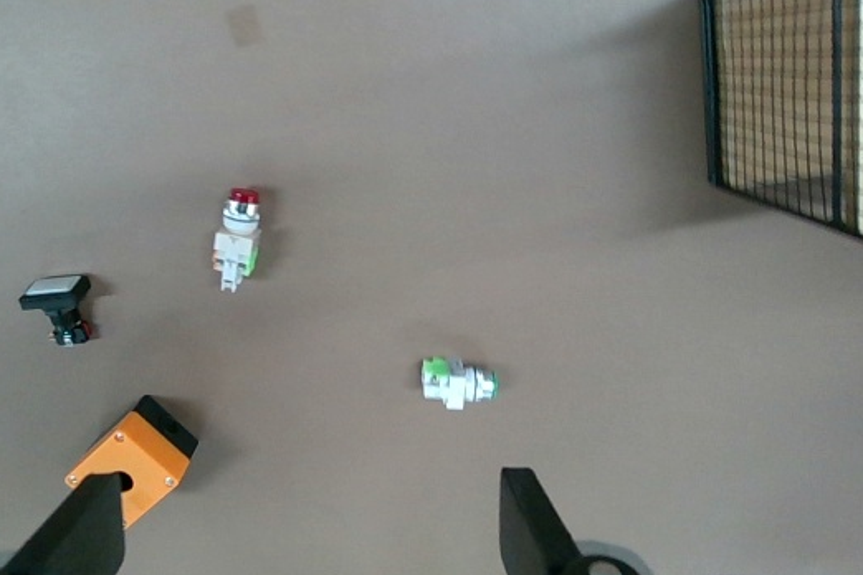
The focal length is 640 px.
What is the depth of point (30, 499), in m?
0.641
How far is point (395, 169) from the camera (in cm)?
52.8
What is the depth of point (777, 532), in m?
0.612
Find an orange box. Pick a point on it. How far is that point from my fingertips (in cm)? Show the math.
Where the fingertips would meet: at (315, 485), depth ≈ 16.4 cm
Orange box: at (146, 446), depth ≈ 54.8 cm
Forward = object depth − fingertip depth = 54.8 − 16.4 = 38.4 cm
Right of the fingertips ≈ -16.9 cm
Down from the fingertips ≈ 11.3 cm
Total distance = √(forward² + right² + down²) = √(38.4² + (-16.9)² + 11.3²) = 43.4 cm
